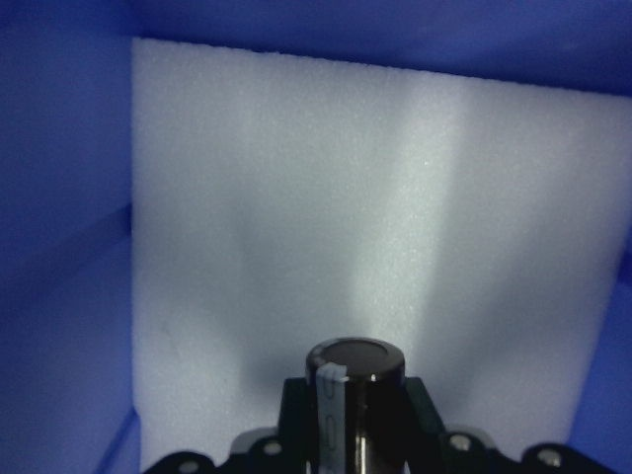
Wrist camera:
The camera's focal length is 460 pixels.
Can you tell me whether the capacitor or the spot at pixel (10, 117) is closer to the camera? spot at pixel (10, 117)
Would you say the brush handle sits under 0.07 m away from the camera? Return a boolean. Not in frame.
